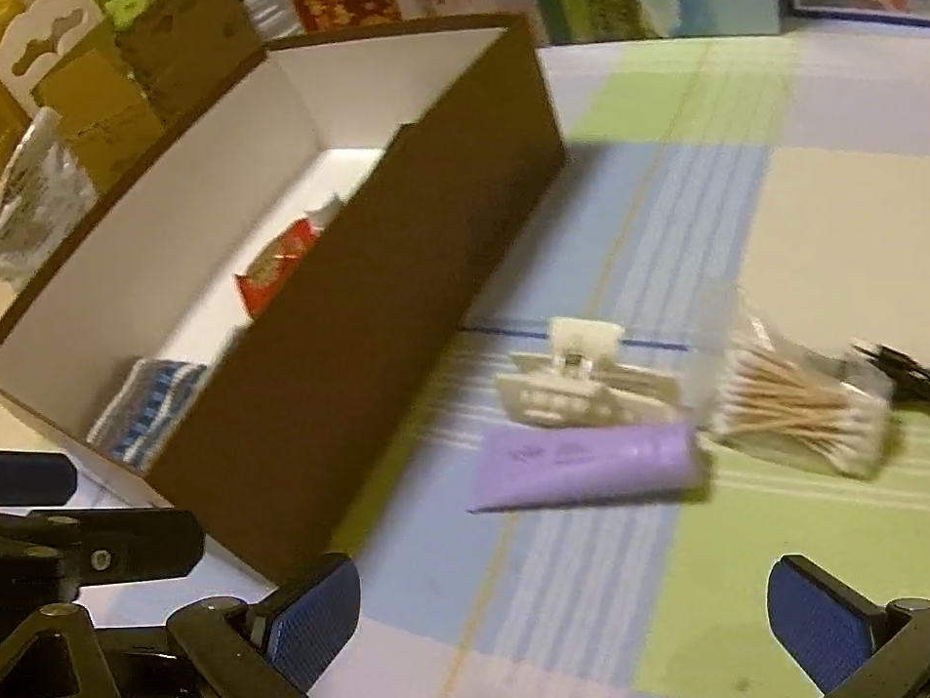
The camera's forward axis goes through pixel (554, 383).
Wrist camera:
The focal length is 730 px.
Query: In the camera's frame, with x right, y down, z forward, what is the (x, y, z) position of the white clip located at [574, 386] in inches?
Result: 0.2, -0.1, 12.6
Query: How is the purple tube positioned relative to the camera? Give its x, y, z in inches, where the axes are x right, y down, z forward.
Result: -0.7, 1.4, 13.2
